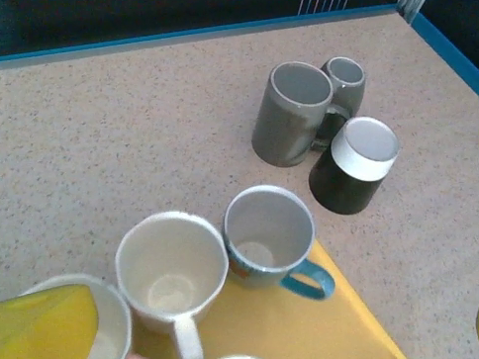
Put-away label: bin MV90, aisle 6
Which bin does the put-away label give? Bin MV90
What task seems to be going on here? Moving or arranging mugs.
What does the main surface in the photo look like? It is a pale, speckled surface with a blue edge.
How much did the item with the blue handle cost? Can't tell from the photo.
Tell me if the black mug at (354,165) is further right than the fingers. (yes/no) Yes
